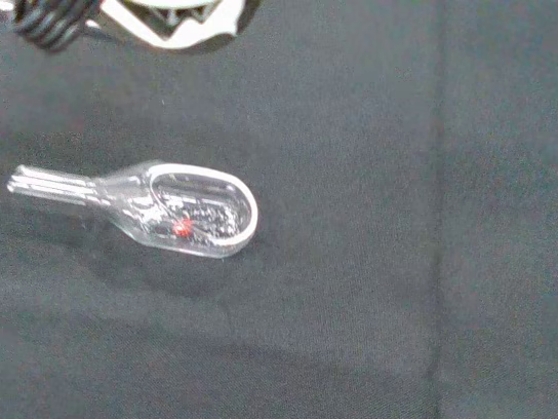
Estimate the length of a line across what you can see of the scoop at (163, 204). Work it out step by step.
Physical size ≈ 10.8 cm
Endpoints: (11, 174), (258, 223)
Size in pixels = √((258 − 11)² + (223 − 174)²) = 252 px
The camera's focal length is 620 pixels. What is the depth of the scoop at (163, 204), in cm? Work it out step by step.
Distance from the camera = focal length × physical size ÷ size in pixels = 620 × 10.8 ÷ 252 = 26.6 cm
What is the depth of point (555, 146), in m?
0.322
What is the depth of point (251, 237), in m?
0.281
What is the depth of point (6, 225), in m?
0.274
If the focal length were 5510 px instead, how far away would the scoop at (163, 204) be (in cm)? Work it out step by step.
Distance from the camera = focal length × physical size ÷ size in pixels = 5510 × 10.8 ÷ 252 = 236.1 cm
